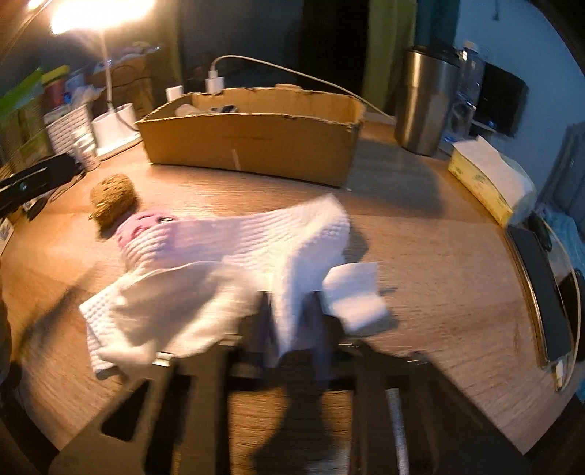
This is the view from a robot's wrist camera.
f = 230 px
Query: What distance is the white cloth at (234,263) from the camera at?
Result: 14.5 centimeters
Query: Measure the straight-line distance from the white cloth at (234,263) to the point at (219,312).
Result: 3.9 centimeters
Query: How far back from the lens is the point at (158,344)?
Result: 10.4 centimeters
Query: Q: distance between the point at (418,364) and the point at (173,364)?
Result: 8.7 centimeters
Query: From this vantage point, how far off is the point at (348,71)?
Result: 67.8 centimeters
